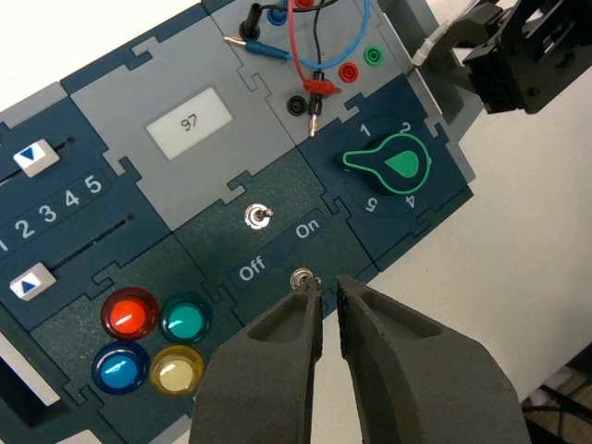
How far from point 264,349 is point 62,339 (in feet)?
0.693

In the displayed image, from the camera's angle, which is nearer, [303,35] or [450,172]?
[303,35]

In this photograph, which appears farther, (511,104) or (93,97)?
(93,97)

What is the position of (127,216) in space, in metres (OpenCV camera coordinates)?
(-0.104, -0.003, 0.249)

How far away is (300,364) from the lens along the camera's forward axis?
0.077m

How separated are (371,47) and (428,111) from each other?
64 mm

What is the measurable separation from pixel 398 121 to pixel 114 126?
0.194m

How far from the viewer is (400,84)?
0.296 metres

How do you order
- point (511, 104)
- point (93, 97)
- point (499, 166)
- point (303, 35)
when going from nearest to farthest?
point (511, 104) → point (93, 97) → point (303, 35) → point (499, 166)

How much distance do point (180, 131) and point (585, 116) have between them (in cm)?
44.6

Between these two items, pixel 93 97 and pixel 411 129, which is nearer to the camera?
pixel 93 97

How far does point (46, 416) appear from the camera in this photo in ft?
0.811

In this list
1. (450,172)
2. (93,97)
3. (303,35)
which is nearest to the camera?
(93,97)

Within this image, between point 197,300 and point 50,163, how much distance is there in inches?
4.64

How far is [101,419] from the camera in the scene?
0.248m

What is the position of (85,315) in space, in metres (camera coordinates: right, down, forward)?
(-0.127, 0.057, 0.243)

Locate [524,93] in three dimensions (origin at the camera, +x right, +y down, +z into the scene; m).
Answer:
(0.120, -0.067, 0.207)

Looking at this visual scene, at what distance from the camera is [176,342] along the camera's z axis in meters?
0.256

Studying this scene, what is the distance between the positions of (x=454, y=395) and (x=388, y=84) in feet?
0.863

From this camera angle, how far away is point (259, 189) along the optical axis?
27.1 centimetres

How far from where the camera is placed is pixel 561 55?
0.209 meters

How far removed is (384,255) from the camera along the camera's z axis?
11.67 inches

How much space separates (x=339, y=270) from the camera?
0.944 feet
